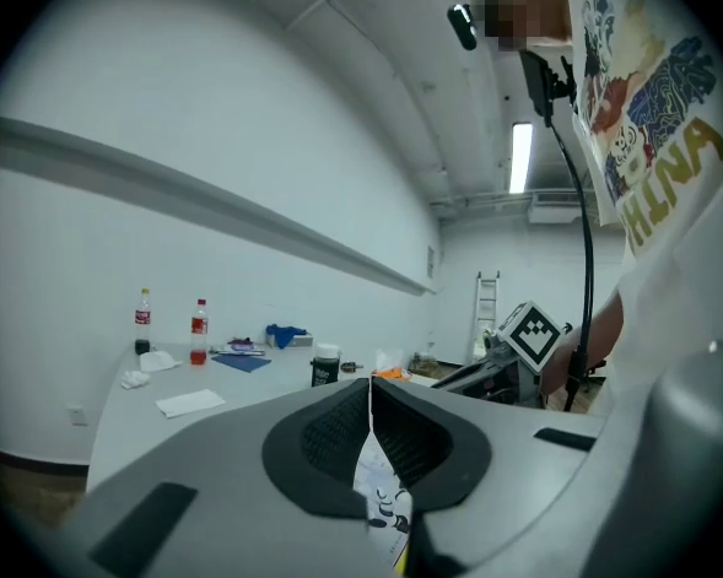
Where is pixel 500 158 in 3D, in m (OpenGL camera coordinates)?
(1.974, 1.862, -1.949)

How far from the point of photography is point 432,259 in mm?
3226

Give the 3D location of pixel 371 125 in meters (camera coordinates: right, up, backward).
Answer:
(0.098, 1.758, -1.616)

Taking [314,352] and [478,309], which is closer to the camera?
[314,352]

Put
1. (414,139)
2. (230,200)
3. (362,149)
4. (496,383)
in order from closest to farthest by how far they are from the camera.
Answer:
(496,383), (230,200), (362,149), (414,139)

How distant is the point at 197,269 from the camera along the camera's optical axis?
29.82 inches

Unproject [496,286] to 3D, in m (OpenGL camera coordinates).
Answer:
(2.423, 0.039, -2.910)

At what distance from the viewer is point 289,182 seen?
38.98 inches

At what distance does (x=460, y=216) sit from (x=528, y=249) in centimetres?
149.6

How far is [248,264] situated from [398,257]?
158.8 cm

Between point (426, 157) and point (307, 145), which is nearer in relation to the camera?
point (307, 145)

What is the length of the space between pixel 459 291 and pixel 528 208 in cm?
209.8

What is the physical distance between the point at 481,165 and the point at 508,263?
181.7 centimetres

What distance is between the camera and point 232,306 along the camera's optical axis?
0.907m

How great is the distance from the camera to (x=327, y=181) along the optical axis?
1.226 m

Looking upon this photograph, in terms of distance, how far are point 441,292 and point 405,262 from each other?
1.723 m

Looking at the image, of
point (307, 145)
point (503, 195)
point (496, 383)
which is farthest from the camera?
point (503, 195)

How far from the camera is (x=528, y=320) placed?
0.602ft

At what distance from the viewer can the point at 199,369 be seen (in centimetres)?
51.0

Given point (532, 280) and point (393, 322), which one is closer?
point (393, 322)

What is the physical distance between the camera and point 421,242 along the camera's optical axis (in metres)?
2.741

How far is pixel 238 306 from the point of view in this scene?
0.937m

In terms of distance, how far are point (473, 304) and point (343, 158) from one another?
3212 millimetres
